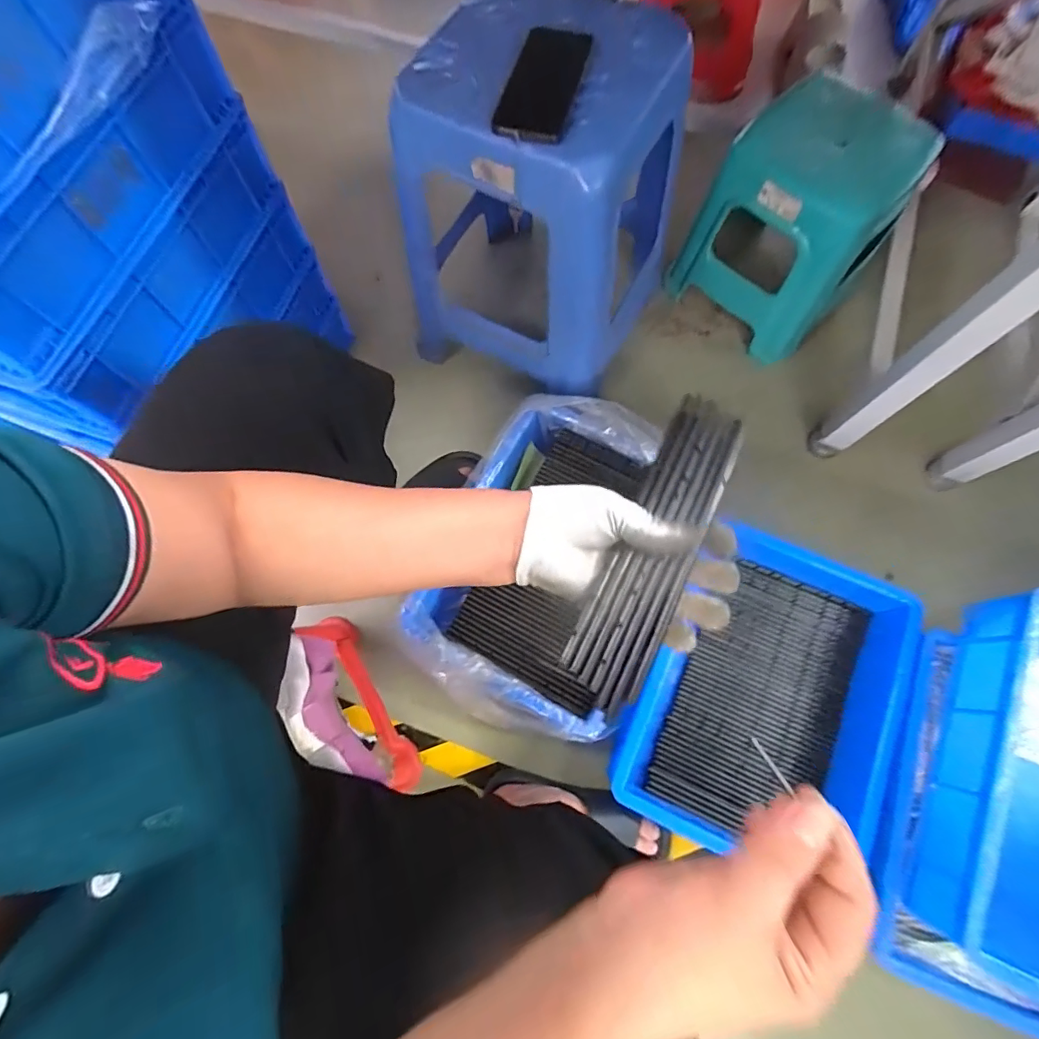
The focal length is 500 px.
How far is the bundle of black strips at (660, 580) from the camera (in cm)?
34.9
